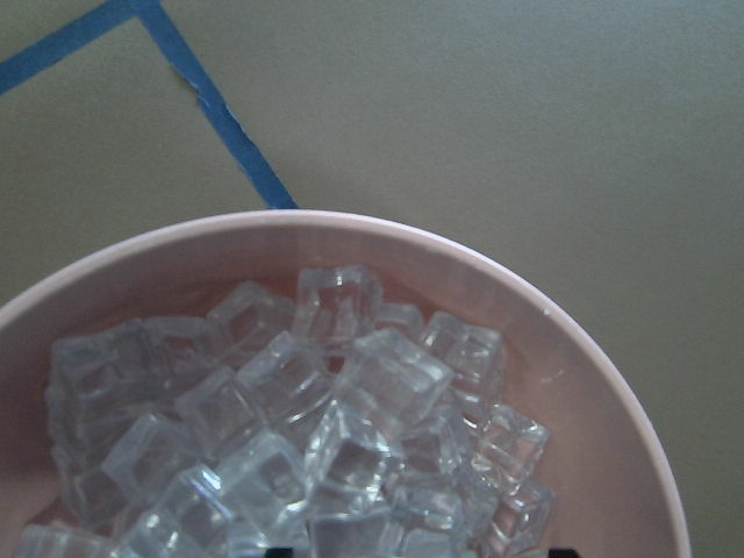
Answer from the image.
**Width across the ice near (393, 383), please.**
Looks like 2.8 cm.

